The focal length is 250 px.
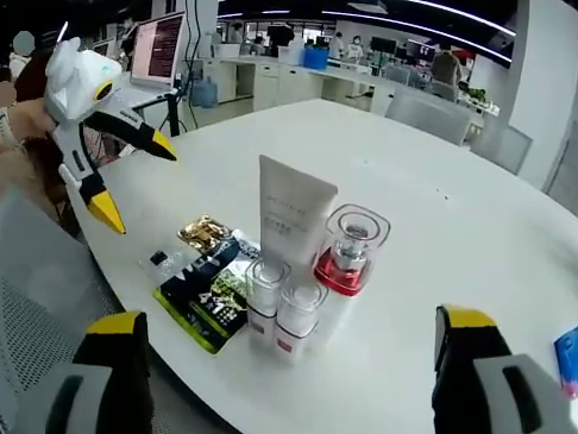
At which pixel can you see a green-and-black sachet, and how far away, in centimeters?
[201, 301], 27.0 centimeters

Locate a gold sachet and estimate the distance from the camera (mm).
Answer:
(202, 232), 364 mm

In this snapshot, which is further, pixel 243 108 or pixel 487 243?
pixel 243 108

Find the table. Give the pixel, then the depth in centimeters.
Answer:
(471, 262), 35.1 centimeters

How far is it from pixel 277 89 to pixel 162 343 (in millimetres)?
2977

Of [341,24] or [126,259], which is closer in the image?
[126,259]

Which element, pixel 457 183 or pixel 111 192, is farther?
pixel 457 183

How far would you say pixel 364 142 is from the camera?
733 mm

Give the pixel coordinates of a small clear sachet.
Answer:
(163, 262)

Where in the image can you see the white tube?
[293, 206]

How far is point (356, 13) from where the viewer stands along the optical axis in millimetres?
4228

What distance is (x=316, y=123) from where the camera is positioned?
2.719ft

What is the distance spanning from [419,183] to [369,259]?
0.482 m

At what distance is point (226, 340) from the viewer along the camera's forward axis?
0.238 m

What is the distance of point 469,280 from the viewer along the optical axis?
0.319 metres

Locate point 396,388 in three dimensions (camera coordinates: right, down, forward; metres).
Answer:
(0.112, 0.182, 0.201)

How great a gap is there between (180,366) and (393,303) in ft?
0.855

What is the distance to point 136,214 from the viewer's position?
0.378 meters

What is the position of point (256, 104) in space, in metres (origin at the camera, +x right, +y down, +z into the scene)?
(-0.426, -1.454, 2.986)

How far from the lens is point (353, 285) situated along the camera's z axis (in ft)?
0.531

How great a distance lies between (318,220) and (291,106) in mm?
961

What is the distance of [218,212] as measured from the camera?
1.335 ft

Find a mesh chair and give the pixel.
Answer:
[13, 309]
